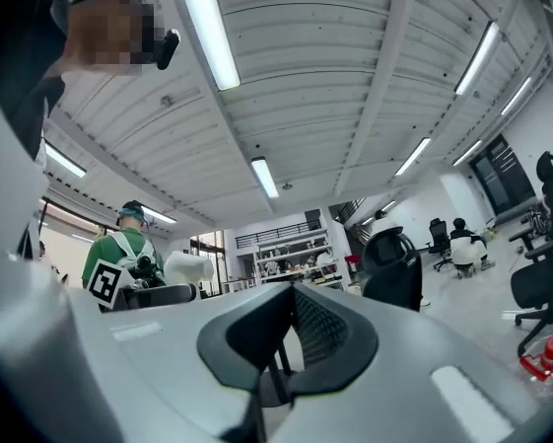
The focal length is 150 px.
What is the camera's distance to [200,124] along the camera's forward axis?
1.512 m

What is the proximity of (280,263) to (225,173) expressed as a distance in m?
2.450

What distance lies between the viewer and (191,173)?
7.531 feet

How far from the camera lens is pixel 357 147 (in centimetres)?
204.9

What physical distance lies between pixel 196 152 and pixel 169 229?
136.32 inches

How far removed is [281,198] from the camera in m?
3.760

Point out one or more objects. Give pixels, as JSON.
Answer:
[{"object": "soap dish", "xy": [187, 268]}]

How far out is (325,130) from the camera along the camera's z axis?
1875 mm

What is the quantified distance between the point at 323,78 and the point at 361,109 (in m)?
0.755

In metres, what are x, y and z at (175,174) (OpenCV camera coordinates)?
(-1.702, -0.752, 2.217)

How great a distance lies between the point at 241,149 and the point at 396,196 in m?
5.479

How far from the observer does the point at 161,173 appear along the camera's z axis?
210.6cm

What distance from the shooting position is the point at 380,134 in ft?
6.361

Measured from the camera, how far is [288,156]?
2.336 m

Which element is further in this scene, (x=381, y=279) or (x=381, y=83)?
(x=381, y=83)

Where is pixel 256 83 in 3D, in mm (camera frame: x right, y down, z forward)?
(-250, -1401, 1170)

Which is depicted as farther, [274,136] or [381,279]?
[274,136]

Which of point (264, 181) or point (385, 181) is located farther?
point (385, 181)
